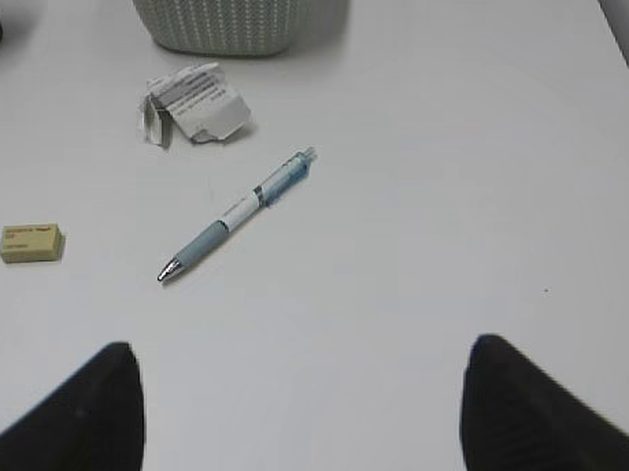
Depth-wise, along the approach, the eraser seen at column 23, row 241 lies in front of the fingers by 27 cm.
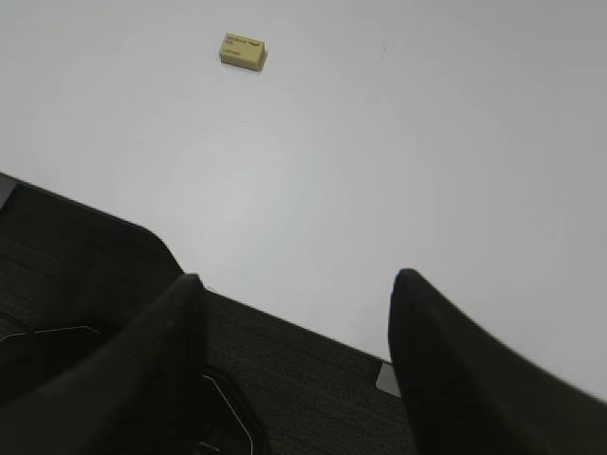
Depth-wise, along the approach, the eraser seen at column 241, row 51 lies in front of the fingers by 28 cm.
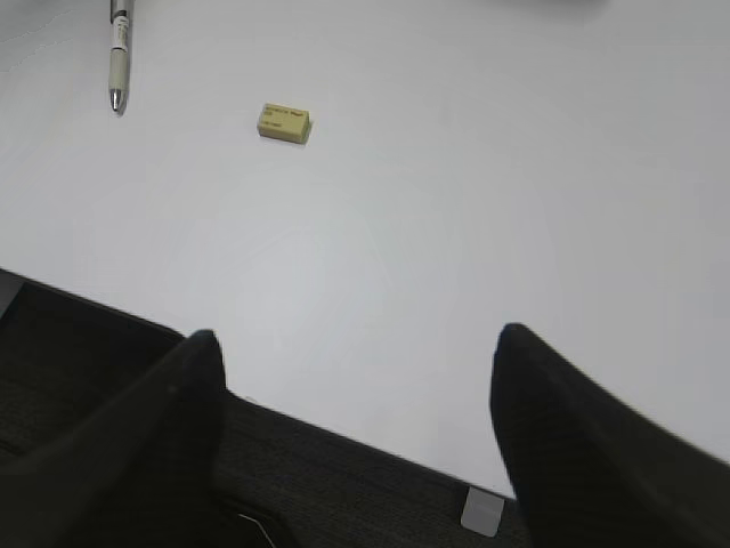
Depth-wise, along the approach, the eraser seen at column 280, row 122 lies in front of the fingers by 29 cm.
